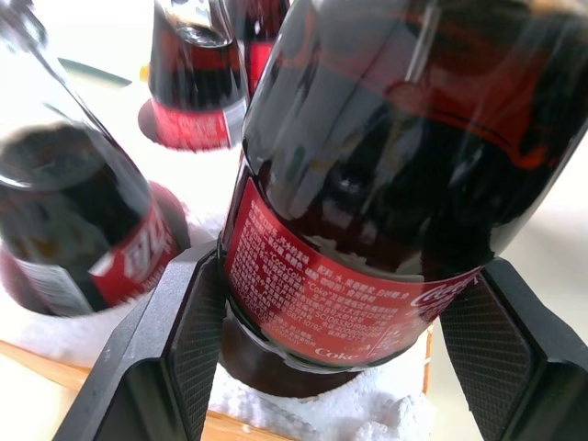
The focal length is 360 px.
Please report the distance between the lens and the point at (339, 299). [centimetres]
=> about 6.2 centimetres
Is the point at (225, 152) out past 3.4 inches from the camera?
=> yes
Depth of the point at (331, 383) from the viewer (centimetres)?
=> about 9.8 centimetres
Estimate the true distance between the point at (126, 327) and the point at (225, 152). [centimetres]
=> about 12.6 centimetres
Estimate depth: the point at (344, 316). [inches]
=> about 2.5 inches
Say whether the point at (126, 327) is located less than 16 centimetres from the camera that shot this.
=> yes
